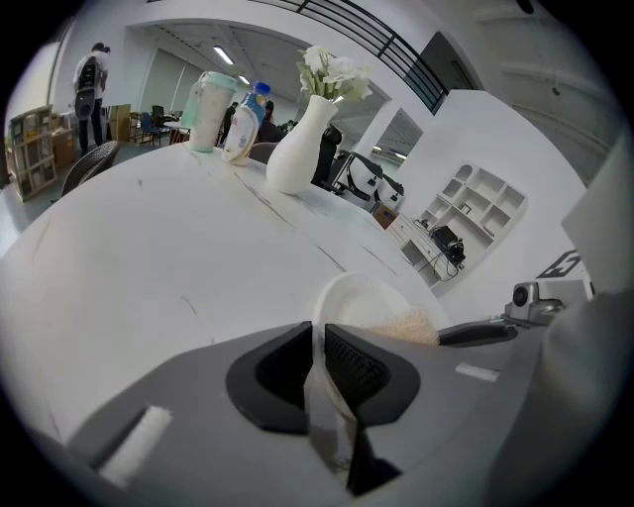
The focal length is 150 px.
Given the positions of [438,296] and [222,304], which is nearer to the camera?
[222,304]

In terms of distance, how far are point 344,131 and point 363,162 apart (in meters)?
3.744

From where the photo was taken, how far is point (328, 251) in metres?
0.220

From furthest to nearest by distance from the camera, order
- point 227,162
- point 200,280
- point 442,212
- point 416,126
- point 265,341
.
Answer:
point 416,126, point 442,212, point 227,162, point 200,280, point 265,341

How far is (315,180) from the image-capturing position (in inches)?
56.90

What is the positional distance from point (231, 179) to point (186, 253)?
19.6cm

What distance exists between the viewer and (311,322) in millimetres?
109

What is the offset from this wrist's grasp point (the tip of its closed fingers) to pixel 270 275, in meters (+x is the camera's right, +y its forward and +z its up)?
(-0.050, 0.027, 0.029)

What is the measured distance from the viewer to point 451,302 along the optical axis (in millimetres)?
1451

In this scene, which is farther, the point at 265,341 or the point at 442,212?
the point at 442,212

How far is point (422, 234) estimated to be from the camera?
60.02 inches

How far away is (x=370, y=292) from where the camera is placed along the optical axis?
16.9 centimetres

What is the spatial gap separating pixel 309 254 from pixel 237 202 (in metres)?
0.130

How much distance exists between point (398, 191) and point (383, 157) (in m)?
2.822

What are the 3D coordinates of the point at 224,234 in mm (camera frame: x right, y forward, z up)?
(-96, 143, 17)

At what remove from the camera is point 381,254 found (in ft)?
1.050

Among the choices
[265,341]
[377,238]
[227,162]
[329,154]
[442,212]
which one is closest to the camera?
[265,341]

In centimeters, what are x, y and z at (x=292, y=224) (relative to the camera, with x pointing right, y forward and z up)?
(-3.5, 22.7, 4.0)

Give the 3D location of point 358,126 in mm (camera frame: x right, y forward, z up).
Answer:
(1351, 3838, 3927)

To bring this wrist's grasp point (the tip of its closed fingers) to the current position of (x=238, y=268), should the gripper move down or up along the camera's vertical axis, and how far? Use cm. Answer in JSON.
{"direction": "up", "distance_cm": 3.7}

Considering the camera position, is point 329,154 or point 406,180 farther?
point 406,180

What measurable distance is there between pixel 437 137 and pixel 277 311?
11.731ft

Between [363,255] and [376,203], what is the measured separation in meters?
2.222

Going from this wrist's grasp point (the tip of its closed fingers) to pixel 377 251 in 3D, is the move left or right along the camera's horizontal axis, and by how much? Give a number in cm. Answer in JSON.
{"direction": "right", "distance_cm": 13.5}

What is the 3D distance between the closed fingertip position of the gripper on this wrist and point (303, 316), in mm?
22

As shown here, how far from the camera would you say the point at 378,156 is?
4346 mm

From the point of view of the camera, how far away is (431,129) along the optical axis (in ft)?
6.584
